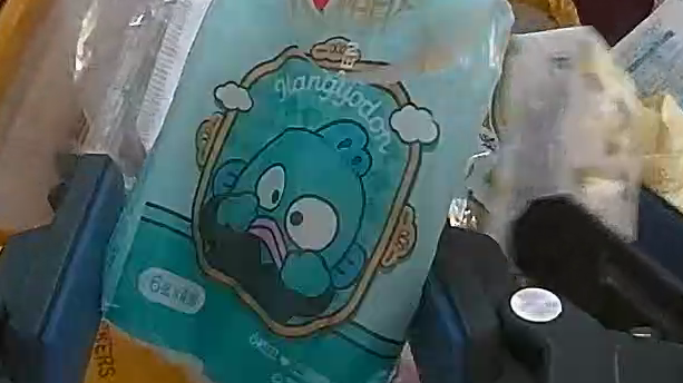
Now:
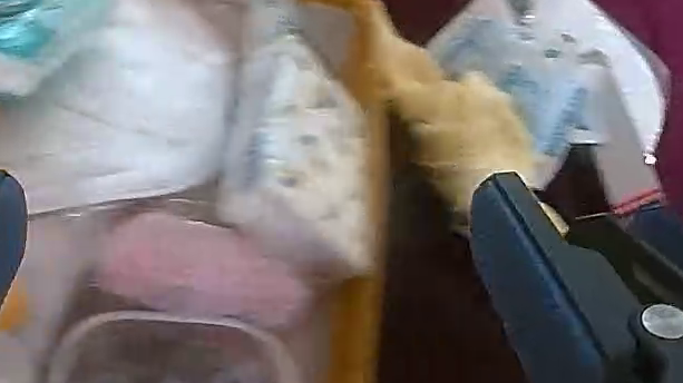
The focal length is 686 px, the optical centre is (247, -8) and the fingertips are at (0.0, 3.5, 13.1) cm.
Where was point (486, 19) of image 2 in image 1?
[669, 30]
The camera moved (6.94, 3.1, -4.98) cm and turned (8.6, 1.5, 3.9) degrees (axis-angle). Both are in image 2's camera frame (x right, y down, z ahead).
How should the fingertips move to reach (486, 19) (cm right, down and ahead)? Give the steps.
In image 1: (669, 30)
Lens distortion: too large to triangulate
Estimated depth ≈ 32.0 cm
Right of the camera ≈ 11.7 cm
Down from the camera ≈ 1.3 cm
From the fingertips = (right, down, depth) − fingertips = (11.7, 1.3, 32.0) − (0.0, 3.5, 13.1) = (11.7, -2.2, 18.9) cm
Between the fingers? no
